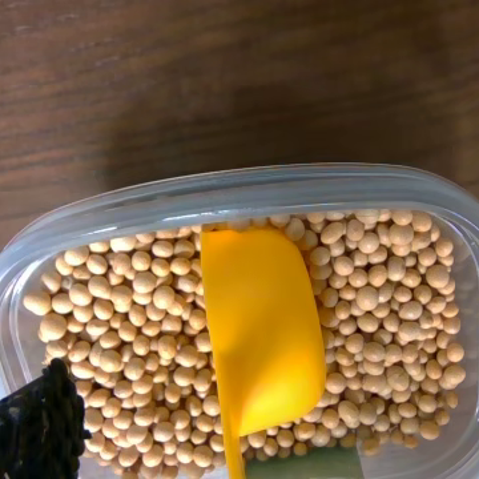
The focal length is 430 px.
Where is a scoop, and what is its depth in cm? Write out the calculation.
Location: (260, 298)
Opposite edges: (213, 356), (321, 342)
Size in the image = √((321 − 213)² + (356 − 342)²) = 109 px
Actual size ≈ 3.4 cm
Distance from the camera = focal length × actual size ÷ size in the image = 430 × 3.4 ÷ 109 = 13.4 cm
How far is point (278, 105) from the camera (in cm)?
17.4
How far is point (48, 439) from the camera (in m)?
0.086
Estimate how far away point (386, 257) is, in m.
0.143
